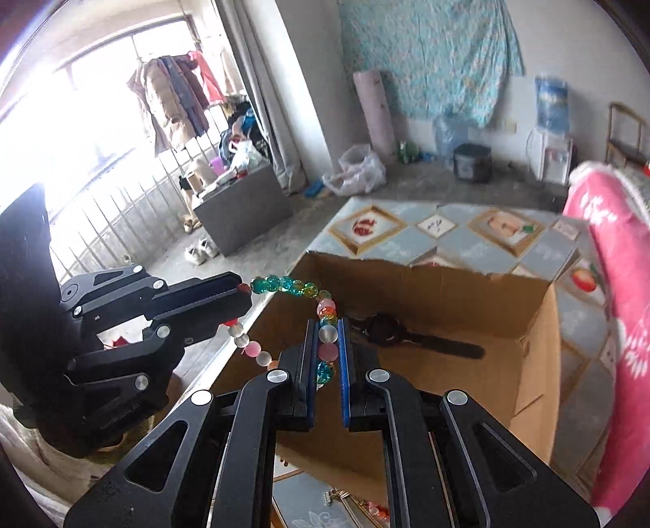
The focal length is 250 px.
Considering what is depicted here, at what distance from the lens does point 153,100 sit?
1.24 meters

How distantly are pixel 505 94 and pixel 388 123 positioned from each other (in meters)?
0.94

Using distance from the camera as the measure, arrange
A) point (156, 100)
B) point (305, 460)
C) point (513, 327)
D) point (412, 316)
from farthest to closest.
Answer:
point (156, 100), point (412, 316), point (513, 327), point (305, 460)

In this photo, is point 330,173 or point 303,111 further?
point 330,173

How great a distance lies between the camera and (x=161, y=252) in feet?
6.72

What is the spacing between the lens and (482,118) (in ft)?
4.19

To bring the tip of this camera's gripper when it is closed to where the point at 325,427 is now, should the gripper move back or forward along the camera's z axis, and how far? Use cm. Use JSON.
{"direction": "forward", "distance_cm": 6.6}

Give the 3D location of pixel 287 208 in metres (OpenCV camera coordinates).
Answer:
(-0.296, -0.382, 1.599)

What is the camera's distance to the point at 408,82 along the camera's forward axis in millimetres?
1403

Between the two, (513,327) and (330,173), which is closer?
(513,327)

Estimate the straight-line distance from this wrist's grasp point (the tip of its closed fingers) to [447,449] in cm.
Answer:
8.5

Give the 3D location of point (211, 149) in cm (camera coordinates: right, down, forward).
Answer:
(-124.6, -121.2, 216.0)

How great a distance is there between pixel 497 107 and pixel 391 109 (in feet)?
2.73

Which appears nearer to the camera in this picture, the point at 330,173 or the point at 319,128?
the point at 319,128

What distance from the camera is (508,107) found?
1.12 metres

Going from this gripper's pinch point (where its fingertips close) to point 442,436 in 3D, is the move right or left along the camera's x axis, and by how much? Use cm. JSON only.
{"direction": "right", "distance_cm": 3.3}

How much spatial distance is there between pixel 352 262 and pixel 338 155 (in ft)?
5.33

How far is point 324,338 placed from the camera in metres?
0.12

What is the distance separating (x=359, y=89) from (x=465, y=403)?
1945 millimetres

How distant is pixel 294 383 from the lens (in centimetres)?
8.0

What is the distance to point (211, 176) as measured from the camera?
156.7 cm

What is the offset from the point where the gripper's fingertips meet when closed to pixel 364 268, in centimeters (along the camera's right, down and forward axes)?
(3.2, -3.5, 12.6)

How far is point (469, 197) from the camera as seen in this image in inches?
48.09

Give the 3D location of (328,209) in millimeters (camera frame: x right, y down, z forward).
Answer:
(-27, -368, 1572)

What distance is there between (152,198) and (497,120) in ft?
9.74

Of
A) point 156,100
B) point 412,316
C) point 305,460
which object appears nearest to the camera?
point 305,460

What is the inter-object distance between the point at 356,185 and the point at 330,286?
1.36 m
